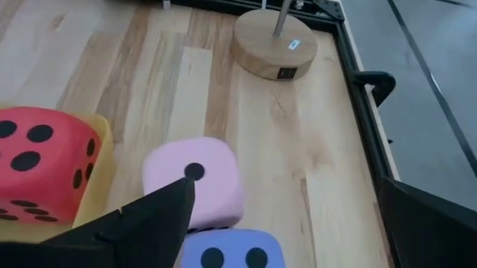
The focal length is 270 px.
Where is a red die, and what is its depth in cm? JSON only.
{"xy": [50, 143], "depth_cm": 20.8}
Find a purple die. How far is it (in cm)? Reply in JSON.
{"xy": [232, 256], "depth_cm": 19.6}
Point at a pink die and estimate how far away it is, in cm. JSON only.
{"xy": [199, 158], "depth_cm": 23.2}
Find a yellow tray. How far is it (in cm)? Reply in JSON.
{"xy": [17, 231], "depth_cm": 24.0}
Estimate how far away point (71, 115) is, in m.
0.231
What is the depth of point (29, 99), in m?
0.310
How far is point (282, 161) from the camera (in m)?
0.343
